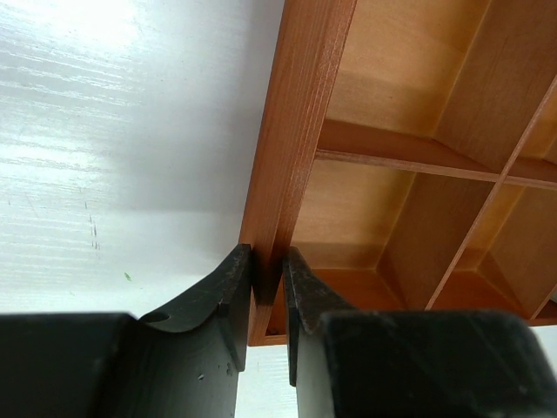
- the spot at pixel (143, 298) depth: 180 mm
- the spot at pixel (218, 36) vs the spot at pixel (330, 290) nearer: the spot at pixel (330, 290)
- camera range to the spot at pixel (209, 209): 163 mm
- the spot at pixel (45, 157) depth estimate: 132 mm
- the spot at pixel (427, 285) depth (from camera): 178 mm
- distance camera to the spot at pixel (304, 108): 101 mm
